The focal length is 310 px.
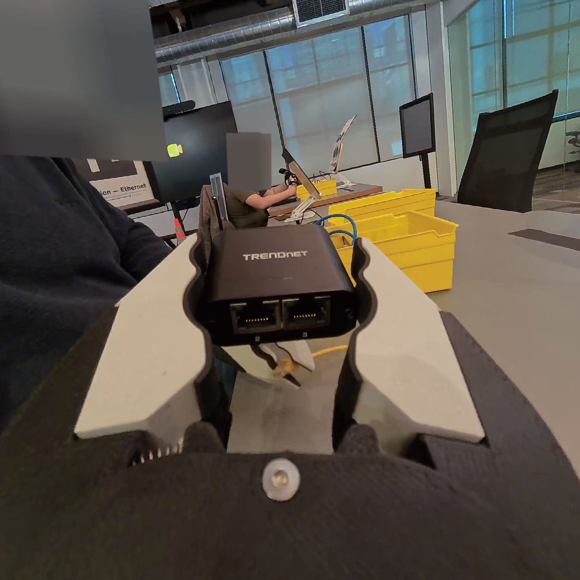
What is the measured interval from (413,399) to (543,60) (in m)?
6.809

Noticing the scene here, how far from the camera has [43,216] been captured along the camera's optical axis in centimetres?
27.0

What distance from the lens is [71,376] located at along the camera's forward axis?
70 millimetres

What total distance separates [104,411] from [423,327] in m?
0.078

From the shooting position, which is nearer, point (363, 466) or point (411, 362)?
point (363, 466)

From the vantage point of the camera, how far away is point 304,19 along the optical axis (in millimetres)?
3676

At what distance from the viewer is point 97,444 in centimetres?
5.9

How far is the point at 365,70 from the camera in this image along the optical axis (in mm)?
4671

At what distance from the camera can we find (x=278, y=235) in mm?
128

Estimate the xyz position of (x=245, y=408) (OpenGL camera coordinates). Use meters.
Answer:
(-0.048, -0.124, -0.341)

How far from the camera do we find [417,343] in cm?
8.1

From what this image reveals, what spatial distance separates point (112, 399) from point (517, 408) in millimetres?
85

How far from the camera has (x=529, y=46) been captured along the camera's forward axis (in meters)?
4.461

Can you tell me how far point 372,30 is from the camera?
4482 millimetres

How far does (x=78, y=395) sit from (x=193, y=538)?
0.039m

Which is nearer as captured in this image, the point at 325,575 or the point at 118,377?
the point at 325,575

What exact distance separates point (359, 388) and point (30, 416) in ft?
0.225

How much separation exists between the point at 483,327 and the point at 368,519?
1.345 feet

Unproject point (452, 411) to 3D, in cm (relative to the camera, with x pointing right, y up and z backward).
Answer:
(3.3, -2.5, -6.7)

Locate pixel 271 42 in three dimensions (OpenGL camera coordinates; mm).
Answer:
(-285, 3727, -4365)
